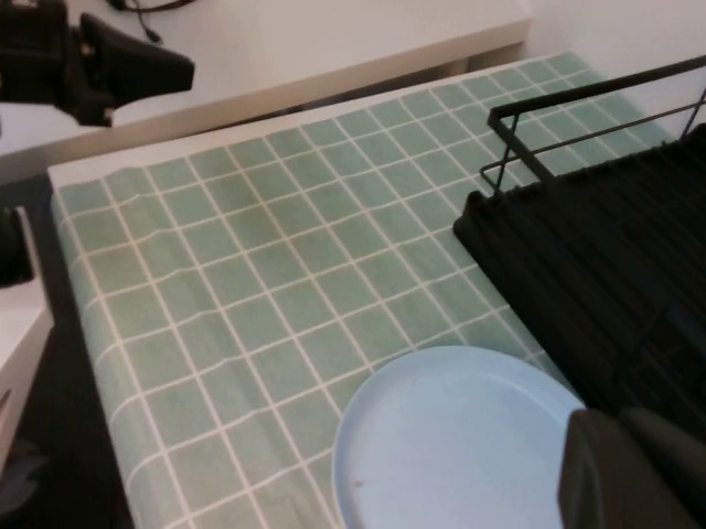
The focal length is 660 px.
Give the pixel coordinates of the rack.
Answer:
(596, 254)

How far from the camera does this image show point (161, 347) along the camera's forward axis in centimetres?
49.2

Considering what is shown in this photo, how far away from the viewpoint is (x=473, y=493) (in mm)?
436

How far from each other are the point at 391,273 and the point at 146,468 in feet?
0.78

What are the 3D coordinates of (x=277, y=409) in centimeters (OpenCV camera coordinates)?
(-4.7, 9.6, 46.7)

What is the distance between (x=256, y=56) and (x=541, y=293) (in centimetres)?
40.6

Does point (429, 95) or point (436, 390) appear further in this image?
point (429, 95)

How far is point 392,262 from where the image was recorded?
557 mm

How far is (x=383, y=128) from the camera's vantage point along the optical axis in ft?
2.19

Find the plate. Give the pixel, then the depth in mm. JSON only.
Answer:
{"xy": [441, 441], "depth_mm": 458}

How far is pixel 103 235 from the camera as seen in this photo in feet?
1.83

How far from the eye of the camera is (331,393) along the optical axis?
0.48 m

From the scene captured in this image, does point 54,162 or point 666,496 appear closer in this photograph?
point 666,496

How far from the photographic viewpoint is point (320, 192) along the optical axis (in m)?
0.60

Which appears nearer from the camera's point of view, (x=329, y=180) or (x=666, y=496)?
(x=666, y=496)

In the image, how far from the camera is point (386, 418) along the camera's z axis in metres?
0.47

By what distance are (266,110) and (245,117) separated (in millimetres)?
24

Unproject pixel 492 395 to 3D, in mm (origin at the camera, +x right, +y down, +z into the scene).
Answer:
(107, 89, 482)
